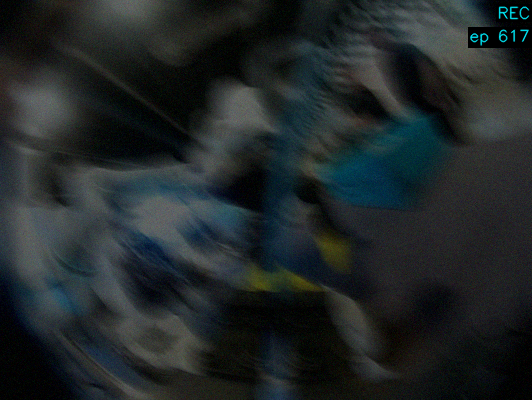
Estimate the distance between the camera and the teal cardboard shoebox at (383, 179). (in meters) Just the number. 0.34
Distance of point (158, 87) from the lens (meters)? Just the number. 3.03
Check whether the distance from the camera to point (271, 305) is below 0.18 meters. Yes.
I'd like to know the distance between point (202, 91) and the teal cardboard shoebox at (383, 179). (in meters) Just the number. 5.65
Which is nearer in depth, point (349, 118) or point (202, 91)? point (349, 118)
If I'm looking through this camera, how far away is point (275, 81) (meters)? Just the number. 5.20
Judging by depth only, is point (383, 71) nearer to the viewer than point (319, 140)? Yes.
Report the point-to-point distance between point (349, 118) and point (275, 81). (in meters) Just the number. 5.11
